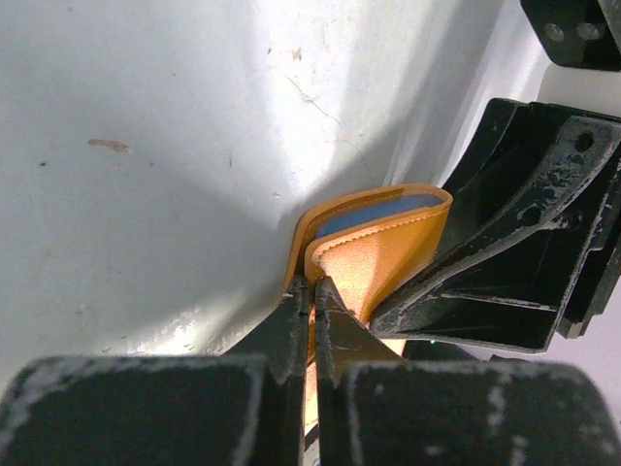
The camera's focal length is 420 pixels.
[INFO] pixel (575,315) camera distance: 18.1 centimetres.
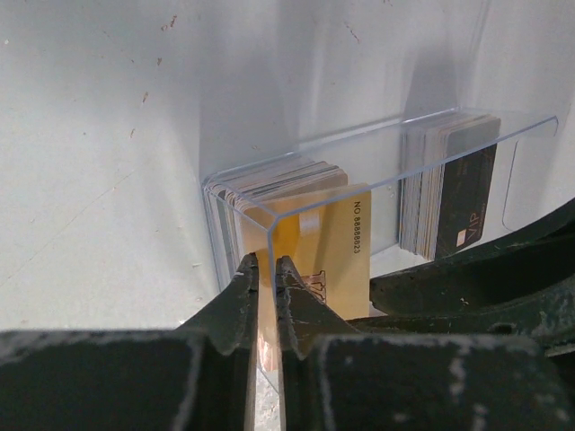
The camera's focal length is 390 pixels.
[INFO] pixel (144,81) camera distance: 14.9 centimetres.
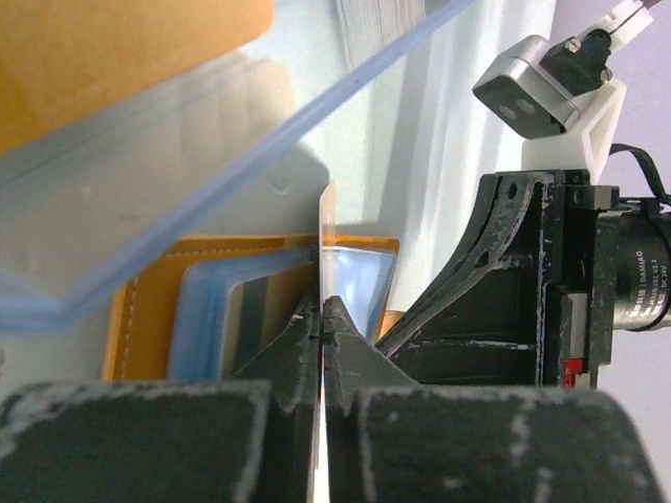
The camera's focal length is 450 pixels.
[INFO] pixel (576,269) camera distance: 19.5 centimetres.
